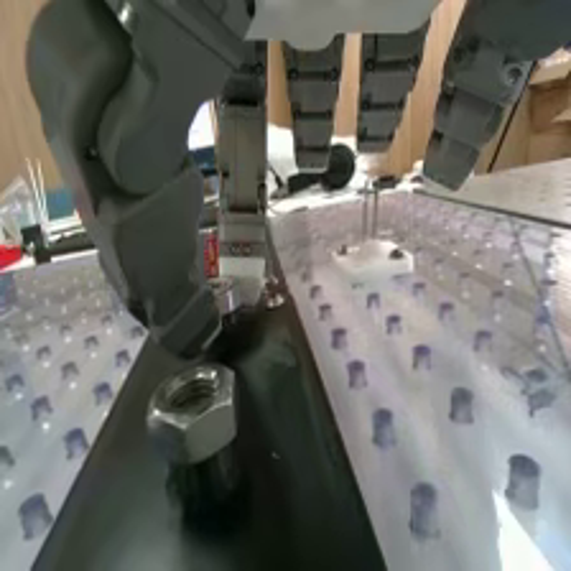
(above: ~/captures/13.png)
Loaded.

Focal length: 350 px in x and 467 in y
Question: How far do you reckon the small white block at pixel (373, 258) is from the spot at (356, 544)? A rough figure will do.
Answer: 150 millimeters.

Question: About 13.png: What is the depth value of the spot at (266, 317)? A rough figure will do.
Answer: 155 millimeters.

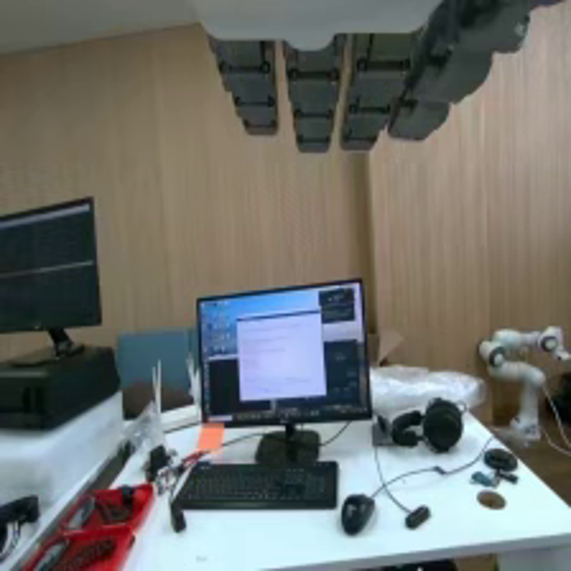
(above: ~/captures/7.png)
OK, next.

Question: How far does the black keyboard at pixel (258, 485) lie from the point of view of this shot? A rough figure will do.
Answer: 950 millimeters.

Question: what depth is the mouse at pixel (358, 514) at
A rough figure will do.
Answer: 789 millimeters.

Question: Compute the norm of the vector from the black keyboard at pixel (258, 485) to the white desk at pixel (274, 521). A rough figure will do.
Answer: 120 millimeters.

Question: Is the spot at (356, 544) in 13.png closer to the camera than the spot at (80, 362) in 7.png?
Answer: Yep.

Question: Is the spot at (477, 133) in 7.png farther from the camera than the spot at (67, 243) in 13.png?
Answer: Yep.

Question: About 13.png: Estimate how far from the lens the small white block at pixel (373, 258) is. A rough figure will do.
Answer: 202 millimeters.

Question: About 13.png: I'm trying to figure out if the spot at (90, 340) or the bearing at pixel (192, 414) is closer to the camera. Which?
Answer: The bearing at pixel (192, 414).

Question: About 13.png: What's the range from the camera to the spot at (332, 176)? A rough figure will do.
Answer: 995 millimeters.

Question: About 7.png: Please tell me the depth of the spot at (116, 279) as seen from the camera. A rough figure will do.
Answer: 2727 millimeters.

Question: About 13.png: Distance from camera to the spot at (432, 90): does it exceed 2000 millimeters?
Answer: Yep.

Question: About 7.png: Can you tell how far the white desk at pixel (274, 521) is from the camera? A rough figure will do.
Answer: 841 millimeters.

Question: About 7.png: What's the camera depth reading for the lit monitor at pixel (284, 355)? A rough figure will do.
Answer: 1097 millimeters.

